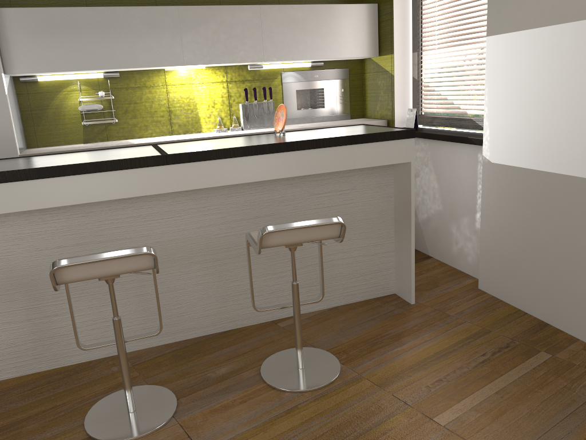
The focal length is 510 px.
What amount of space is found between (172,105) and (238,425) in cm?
287

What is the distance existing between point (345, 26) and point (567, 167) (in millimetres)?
2345

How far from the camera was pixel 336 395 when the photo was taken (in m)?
2.41

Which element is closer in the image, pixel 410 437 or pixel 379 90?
pixel 410 437

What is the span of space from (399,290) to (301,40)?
2.20 m

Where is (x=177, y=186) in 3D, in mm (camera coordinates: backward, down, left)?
(-2628, -173, 597)

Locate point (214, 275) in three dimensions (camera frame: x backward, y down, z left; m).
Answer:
(-3.02, 0.33, 0.47)

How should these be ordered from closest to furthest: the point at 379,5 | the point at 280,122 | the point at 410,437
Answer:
the point at 410,437, the point at 280,122, the point at 379,5

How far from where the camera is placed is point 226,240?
3001 millimetres

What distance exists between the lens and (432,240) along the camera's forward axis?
4.14 m

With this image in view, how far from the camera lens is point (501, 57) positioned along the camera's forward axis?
9.83 feet

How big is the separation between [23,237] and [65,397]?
2.75 ft

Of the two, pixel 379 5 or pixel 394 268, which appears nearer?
pixel 394 268

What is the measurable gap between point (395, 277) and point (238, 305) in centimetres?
110

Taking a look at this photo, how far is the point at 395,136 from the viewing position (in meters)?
3.00

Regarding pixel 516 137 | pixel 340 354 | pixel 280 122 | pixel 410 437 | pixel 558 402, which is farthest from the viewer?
pixel 280 122

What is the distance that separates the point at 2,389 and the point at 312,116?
3244 millimetres

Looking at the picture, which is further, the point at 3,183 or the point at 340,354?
the point at 340,354

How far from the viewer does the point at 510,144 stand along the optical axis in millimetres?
3026

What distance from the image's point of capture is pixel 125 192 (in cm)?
255

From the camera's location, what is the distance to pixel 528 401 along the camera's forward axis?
2.27 m

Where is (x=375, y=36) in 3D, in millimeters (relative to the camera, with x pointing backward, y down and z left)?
(-4410, -1589, -714)

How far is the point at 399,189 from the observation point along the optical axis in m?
3.26
